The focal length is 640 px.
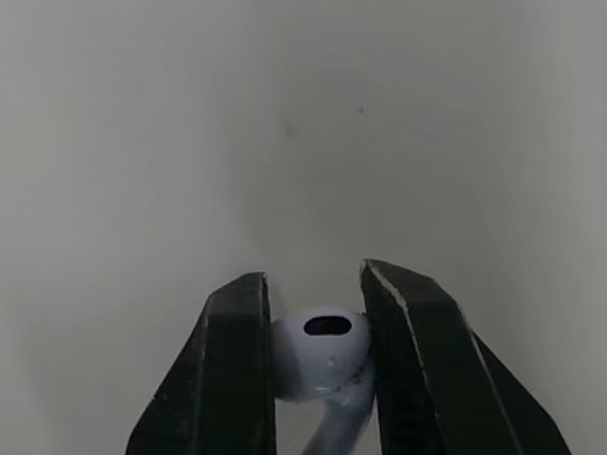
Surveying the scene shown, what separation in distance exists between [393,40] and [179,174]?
0.138ft

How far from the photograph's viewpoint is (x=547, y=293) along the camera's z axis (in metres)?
0.12

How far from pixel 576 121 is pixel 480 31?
23mm

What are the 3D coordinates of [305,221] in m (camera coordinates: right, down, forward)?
(0.000, -0.001, 0.112)

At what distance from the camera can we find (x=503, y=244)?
114 mm

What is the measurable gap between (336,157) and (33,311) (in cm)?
6.0

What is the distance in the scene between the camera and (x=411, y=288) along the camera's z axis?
0.276ft

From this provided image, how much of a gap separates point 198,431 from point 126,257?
2.02 inches

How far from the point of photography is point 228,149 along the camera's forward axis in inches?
4.26

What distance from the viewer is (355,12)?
104mm

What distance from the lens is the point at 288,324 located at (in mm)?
90

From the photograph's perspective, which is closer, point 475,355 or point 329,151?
point 475,355

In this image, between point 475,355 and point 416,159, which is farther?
point 416,159

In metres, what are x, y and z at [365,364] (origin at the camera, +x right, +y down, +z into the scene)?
(0.009, 0.019, 0.089)

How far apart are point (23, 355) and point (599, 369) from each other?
0.345 ft

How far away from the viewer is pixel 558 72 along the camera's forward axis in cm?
10.9

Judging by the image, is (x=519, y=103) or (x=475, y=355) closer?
(x=475, y=355)

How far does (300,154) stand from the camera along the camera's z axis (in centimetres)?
10.9

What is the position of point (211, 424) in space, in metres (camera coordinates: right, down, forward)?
(-0.010, 0.021, 0.066)

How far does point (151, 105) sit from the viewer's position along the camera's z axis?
4.16 inches

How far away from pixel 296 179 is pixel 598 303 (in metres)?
0.06
